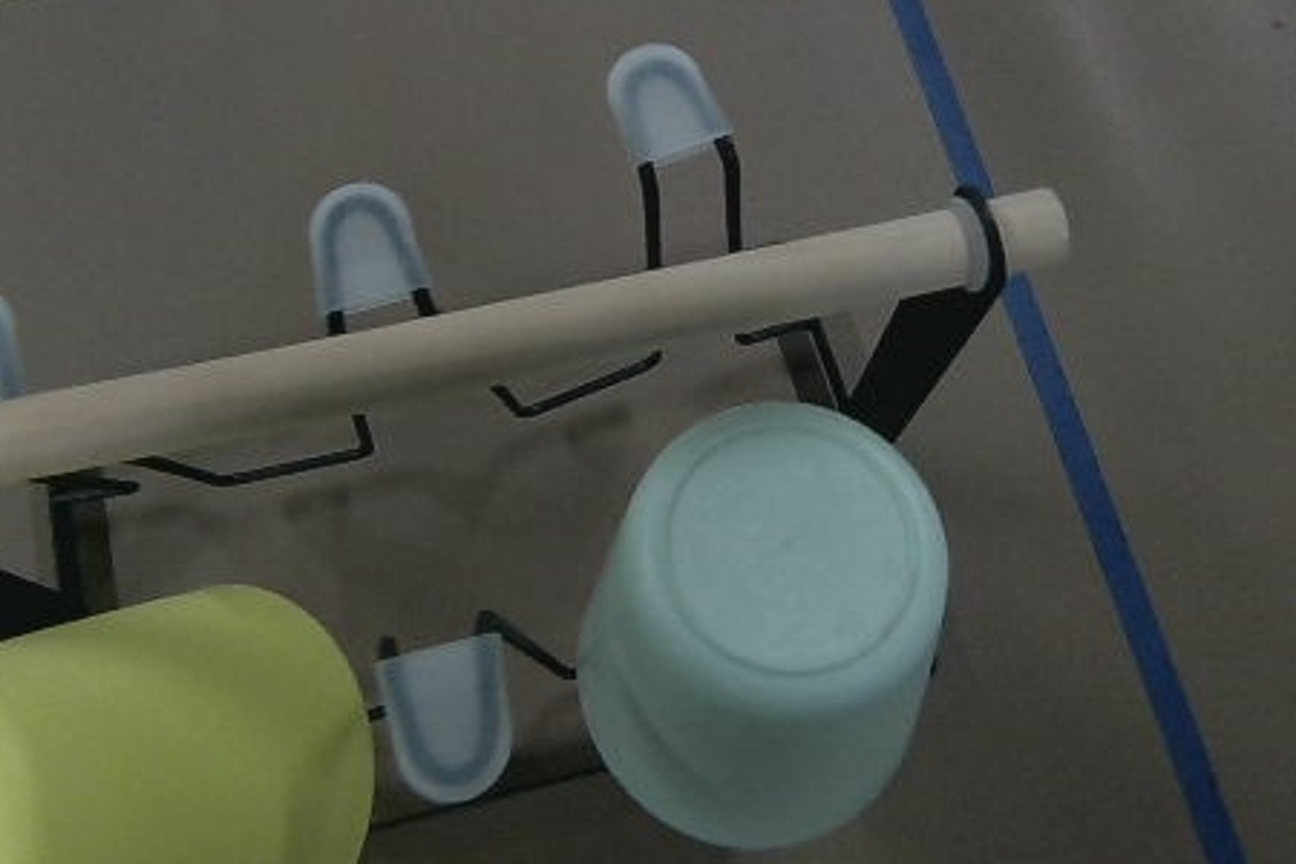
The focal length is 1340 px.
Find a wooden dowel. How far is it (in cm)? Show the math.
Position in the image: (263, 393)
Endpoints: (327, 338), (342, 412)
Apparent size = √((342 − 327)² + (412 − 338)²) = 76 px
Actual size ≈ 1.2 cm
Distance = focal length × actual size ÷ apparent size = 1340 × 1.2 ÷ 76 = 21.2 cm
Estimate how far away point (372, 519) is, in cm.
39.1
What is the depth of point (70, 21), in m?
0.458
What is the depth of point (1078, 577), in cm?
38.5
